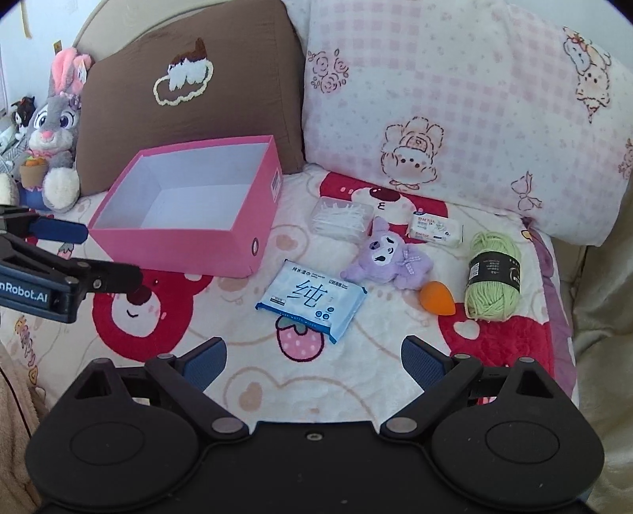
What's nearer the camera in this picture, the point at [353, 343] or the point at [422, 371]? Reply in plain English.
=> The point at [422, 371] sits closer.
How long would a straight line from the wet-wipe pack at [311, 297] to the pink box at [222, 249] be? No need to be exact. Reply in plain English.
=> 13 cm
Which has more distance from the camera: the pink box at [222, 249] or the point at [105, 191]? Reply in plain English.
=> The point at [105, 191] is the farther one.
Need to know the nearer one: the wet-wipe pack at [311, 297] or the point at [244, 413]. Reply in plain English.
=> The point at [244, 413] is closer to the camera.
